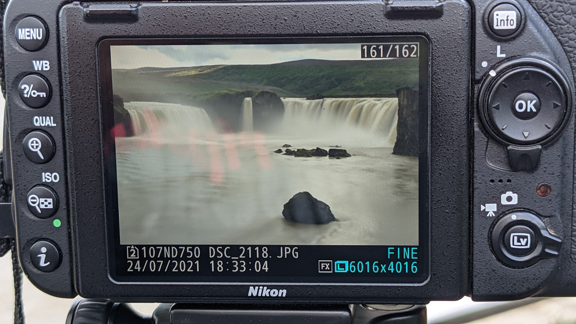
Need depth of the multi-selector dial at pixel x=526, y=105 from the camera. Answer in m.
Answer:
0.140
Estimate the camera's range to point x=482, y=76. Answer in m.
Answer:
0.142
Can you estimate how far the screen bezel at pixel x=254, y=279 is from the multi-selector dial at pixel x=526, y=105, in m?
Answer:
0.068
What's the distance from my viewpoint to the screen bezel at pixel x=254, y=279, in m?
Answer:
0.148
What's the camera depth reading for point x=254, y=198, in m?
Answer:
0.145
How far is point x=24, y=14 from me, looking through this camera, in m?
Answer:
0.145
